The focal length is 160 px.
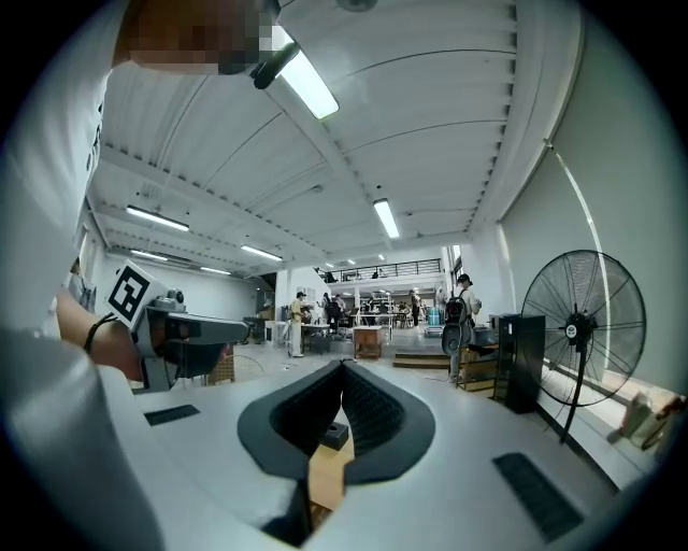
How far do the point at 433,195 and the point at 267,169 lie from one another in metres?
2.541

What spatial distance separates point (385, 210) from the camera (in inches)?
85.53

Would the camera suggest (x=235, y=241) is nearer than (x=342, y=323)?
Yes

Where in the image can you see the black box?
[335,435]

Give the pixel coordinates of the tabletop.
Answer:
[326,469]

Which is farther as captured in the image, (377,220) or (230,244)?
(230,244)

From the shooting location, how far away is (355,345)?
4099 millimetres

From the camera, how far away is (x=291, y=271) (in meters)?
5.643

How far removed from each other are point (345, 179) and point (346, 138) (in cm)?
48.1

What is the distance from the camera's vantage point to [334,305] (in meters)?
5.196

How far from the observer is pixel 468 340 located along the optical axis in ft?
6.619

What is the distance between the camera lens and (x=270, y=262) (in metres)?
5.676

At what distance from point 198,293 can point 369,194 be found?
652.1 cm

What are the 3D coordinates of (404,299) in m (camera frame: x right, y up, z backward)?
(2.335, -0.742, -5.875)

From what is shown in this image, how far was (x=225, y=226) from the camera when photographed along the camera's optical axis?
3081 millimetres

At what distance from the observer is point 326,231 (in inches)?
144.50

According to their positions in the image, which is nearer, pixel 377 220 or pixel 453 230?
pixel 377 220

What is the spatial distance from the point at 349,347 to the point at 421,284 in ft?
11.098

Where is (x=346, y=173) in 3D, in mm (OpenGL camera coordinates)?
(47, 1260, -1725)
